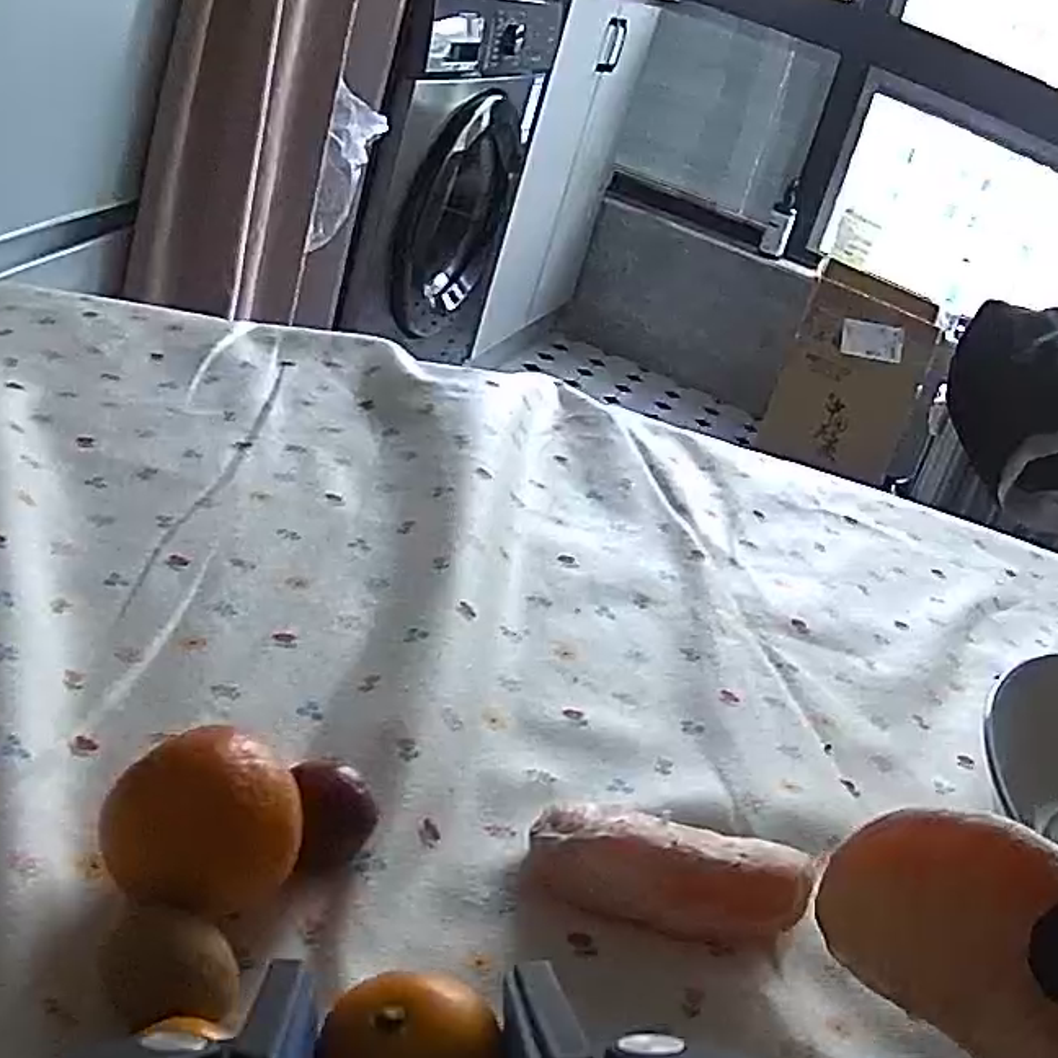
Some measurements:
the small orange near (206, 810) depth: 23 cm
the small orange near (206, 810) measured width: 4 cm
